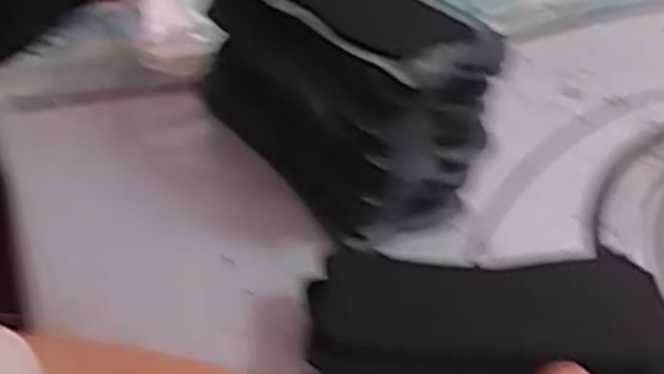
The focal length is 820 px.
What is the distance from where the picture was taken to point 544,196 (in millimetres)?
591

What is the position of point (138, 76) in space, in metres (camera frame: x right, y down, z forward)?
(-0.164, -0.094, 0.709)

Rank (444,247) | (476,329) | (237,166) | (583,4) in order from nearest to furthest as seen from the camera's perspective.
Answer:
(476,329)
(444,247)
(237,166)
(583,4)

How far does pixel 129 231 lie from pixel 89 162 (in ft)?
0.212

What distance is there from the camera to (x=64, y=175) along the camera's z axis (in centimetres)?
62.4

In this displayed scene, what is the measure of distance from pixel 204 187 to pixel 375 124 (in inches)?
7.01

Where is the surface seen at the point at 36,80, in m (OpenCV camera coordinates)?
(-0.245, -0.089, 0.697)

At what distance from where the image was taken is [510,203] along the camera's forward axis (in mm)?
583

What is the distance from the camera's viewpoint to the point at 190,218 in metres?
0.589

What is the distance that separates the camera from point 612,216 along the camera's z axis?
0.573m

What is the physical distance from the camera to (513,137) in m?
0.625

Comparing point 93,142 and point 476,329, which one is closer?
point 476,329

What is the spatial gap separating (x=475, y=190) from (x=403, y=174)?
8.8 centimetres

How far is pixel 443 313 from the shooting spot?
442mm

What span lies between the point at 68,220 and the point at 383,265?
0.272 metres

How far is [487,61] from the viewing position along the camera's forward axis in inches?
19.40

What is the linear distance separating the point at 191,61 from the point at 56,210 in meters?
0.177

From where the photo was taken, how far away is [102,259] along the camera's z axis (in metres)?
0.614

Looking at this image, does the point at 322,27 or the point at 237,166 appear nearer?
the point at 322,27

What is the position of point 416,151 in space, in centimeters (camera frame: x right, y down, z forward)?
(5.3, -2.2, 50.4)

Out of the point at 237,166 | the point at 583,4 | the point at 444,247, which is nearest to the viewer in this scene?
the point at 444,247

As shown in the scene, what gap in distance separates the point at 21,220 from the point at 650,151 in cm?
48.7
